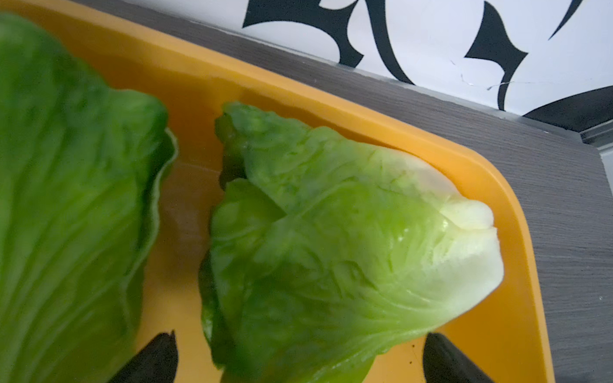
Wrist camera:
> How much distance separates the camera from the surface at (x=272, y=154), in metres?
0.113
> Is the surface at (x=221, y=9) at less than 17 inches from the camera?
yes
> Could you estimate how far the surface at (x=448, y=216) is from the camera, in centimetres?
13.5
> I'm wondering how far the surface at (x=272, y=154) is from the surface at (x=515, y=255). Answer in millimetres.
186
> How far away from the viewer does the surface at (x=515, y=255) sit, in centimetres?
19.9
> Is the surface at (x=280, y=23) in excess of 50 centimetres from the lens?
no
